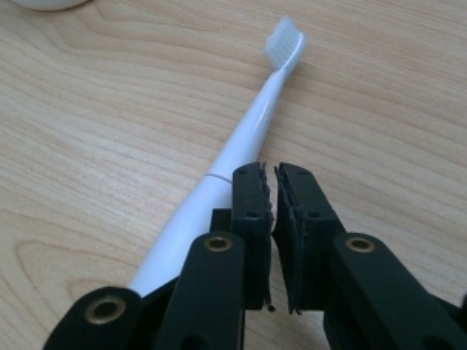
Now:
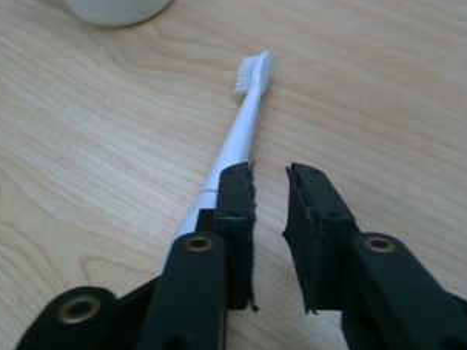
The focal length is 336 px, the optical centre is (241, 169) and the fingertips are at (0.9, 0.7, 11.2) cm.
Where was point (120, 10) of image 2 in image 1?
out of view
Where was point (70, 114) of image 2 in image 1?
[6, 101]
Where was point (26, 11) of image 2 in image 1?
out of view
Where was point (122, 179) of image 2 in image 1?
[59, 161]
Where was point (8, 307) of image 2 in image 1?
out of view
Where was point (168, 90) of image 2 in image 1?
[109, 69]
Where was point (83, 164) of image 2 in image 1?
[20, 149]
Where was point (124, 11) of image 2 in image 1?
out of view
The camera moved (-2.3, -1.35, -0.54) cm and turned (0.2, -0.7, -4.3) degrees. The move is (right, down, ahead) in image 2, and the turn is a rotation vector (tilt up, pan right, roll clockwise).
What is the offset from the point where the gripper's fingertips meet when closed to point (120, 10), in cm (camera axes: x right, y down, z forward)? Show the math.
Match in image 1: out of view, so can't triangulate
Depth ≈ 18.7 cm
Right of the camera = (x - centre x) × depth / focal length = (120 - 241) × 18.7 / 336 = -6.7 cm
Down from the camera = (y - centre y) × depth / focal length = (10 - 169) × 18.7 / 336 = -8.8 cm
From the fingertips = (right, down, depth) - fingertips = (-6.7, -8.8, 18.7) - (0.9, 0.7, 11.2) = (-7.6, -9.5, 7.5) cm
Would closing now pinch that exact spot? no
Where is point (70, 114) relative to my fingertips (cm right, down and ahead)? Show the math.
Match in image 1: (6, 101)
Lens distortion: small
Corrected for the turn = (6, 101) rotated by (-0.2, 0.7, 4.3) degrees = (18, 86)
Shift in x = 18 - 70 = -52 px
Pixels from centre = 18 - 241 = -223 px
Depth = (focal length × move right - pixels from centre × move ahead) / shift = (336 × (-2.3) - (-223) × (-0.54)) / (-52) = (-772.8 - 120.42) / (-52) = -893.22 / (-52) = 17.2 cm
Right of the camera = (x - centre x) × depth / focal length = (70 - 241) × 17.2 / 336 = -8.8 cm
Down from the camera = (y - centre y) × depth / focal length = (114 - 169) × 17.2 / 336 = -2.8 cm
From the fingertips = (right, down, depth) - fingertips = (-8.8, -2.8, 17.2) - (0.9, 0.7, 11.2) = (-9.7, -3.5, 6.0) cm
Would closing now pinch that exact spot? no
